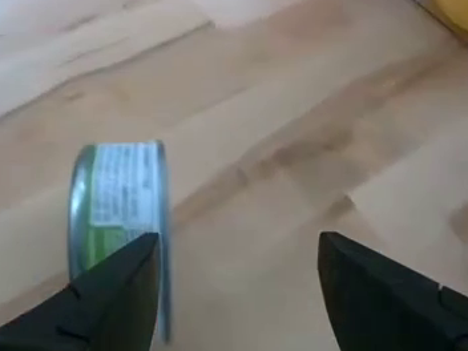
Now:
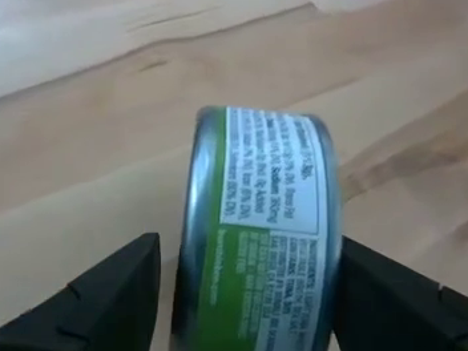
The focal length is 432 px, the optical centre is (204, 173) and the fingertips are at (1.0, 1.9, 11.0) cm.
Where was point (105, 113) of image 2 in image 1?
[34, 144]
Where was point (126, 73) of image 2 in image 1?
[49, 108]
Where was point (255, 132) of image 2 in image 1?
[114, 162]
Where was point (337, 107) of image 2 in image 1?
[227, 115]
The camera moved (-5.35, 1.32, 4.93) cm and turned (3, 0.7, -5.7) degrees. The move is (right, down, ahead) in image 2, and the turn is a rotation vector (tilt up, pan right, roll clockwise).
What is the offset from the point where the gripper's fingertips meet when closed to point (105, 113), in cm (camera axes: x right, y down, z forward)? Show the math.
In image 1: (34, 144)
Lens distortion: small
Corrected for the turn = (34, 144) rotated by (-3, -0.7, 5.7) degrees = (31, 150)
Parallax in x = 31 - 105 = -74 px
Pixels from centre = 31 - 204 = -173 px
Depth = (focal length * move right - pixels from centre * move ahead) / parallax = (432 * (-5.35) - (-173) * 4.93) / (-74) = (-2311.2 - (-852.89)) / (-74) = -1458.31 / (-74) = 19.7 cm
Right of the camera = (x - centre x) * depth / focal length = (105 - 204) * 19.7 / 432 = -4.5 cm
Down from the camera = (y - centre y) * depth / focal length = (113 - 173) * 19.7 / 432 = -2.7 cm
From the fingertips = (right, down, depth) - fingertips = (-4.5, -2.7, 19.7) - (1.0, 1.9, 11.0) = (-5.5, -4.6, 8.7) cm
Between the fingers? no
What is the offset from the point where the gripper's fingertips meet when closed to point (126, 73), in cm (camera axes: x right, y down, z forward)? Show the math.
In image 1: (49, 108)
Lens distortion: small
Corrected for the turn = (49, 108) rotated by (-3, -0.7, 5.7) degrees = (50, 115)
Parallax in x = 50 - 126 = -76 px
Pixels from centre = 50 - 204 = -154 px
Depth = (focal length * move right - pixels from centre * move ahead) / parallax = (432 * (-5.35) - (-154) * 4.93) / (-76) = (-2311.2 - (-759.22)) / (-76) = -1551.98 / (-76) = 20.4 cm
Right of the camera = (x - centre x) * depth / focal length = (126 - 204) * 20.4 / 432 = -3.7 cm
Down from the camera = (y - centre y) * depth / focal length = (73 - 173) * 20.4 / 432 = -4.7 cm
From the fingertips = (right, down, depth) - fingertips = (-3.7, -4.7, 20.4) - (1.0, 1.9, 11.0) = (-4.7, -6.6, 9.4) cm
Between the fingers? no
